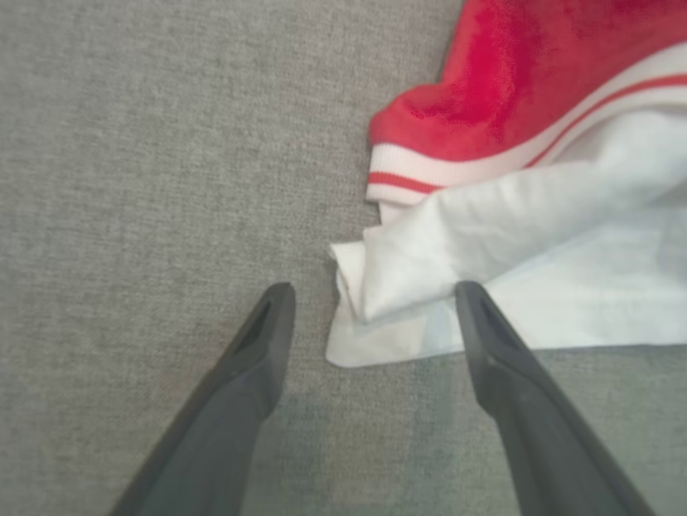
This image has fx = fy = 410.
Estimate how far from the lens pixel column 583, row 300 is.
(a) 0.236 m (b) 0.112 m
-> (b)
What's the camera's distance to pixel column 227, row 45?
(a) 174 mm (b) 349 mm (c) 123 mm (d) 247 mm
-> (c)
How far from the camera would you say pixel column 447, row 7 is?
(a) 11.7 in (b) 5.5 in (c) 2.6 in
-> (b)
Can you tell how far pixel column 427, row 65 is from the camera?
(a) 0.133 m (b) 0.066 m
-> (a)
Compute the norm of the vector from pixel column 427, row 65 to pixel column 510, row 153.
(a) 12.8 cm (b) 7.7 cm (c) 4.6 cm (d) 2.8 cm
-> (c)
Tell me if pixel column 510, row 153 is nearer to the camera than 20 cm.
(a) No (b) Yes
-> (b)
